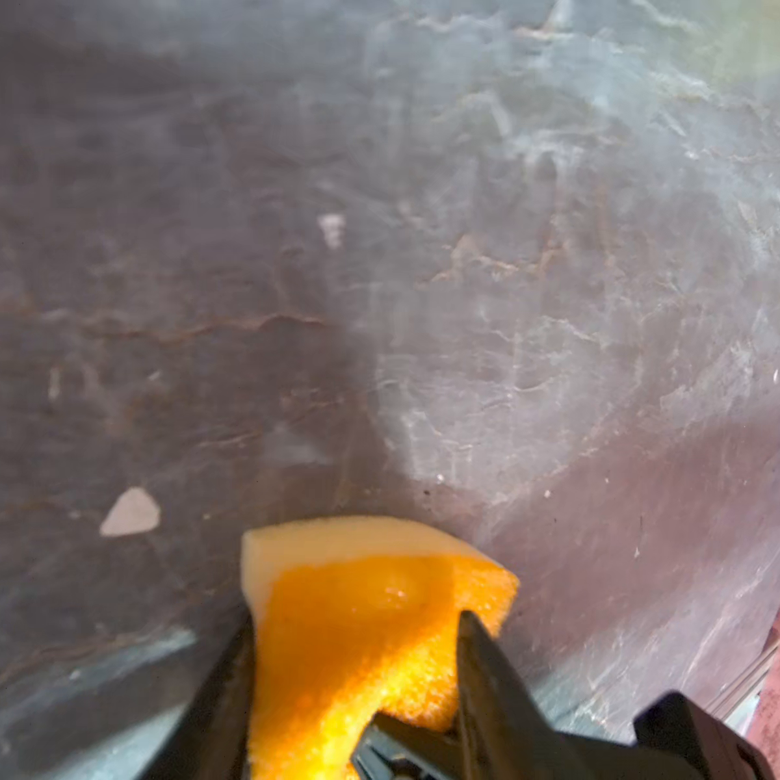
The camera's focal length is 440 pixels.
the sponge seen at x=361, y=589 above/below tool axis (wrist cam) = Up: 13 mm.
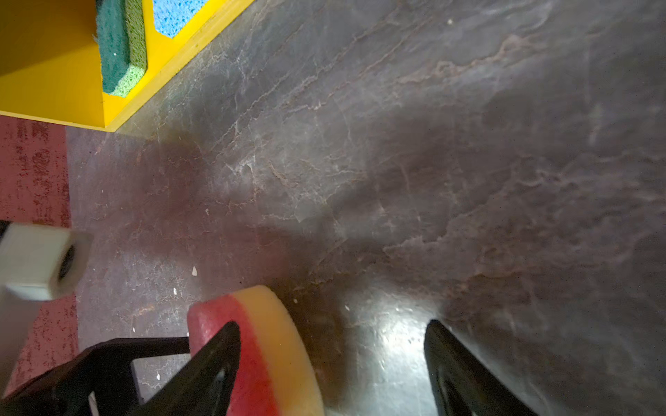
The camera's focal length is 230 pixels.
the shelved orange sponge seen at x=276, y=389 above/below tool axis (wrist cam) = Down: 30 mm.
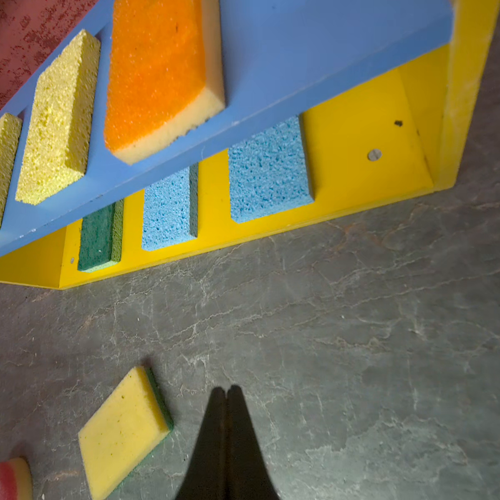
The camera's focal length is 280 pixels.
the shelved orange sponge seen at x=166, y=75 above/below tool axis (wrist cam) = Up: 94 mm.
